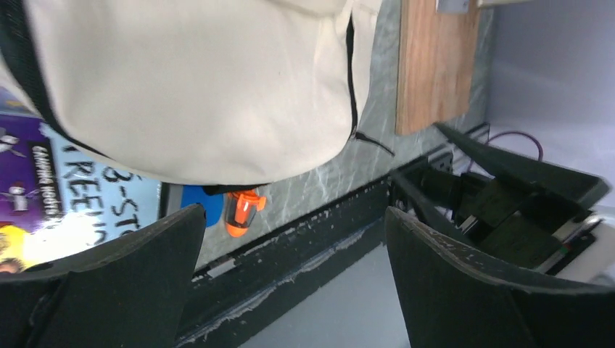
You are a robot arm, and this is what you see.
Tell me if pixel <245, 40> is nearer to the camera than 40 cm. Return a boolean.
true
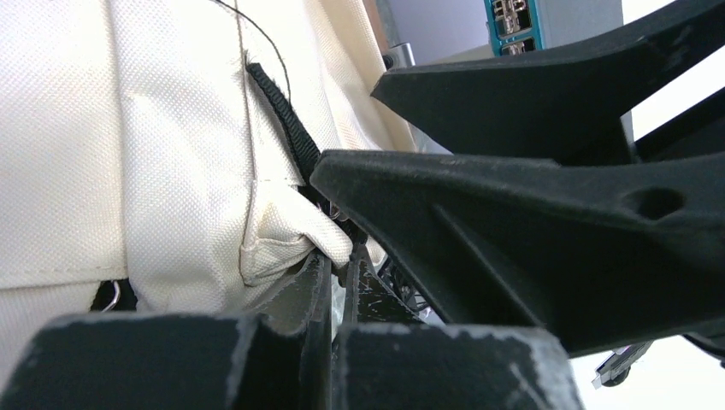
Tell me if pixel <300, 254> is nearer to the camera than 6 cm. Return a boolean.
false
